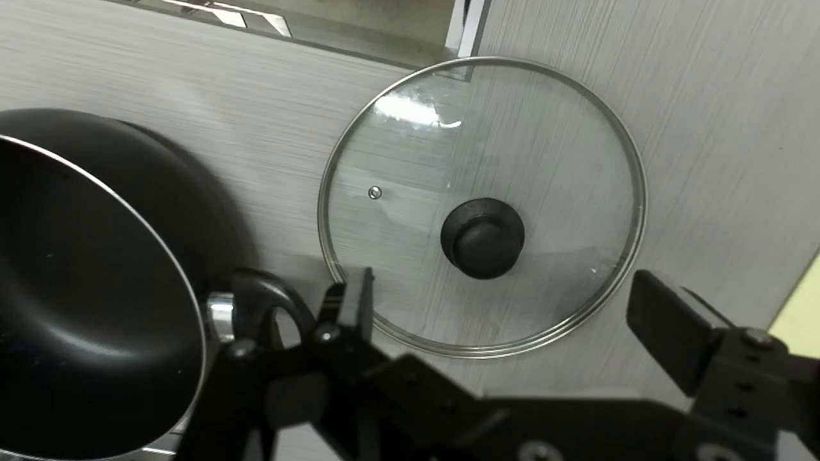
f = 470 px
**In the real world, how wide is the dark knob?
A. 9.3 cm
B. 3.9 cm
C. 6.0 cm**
C

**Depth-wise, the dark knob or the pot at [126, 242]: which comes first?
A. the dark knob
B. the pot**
A

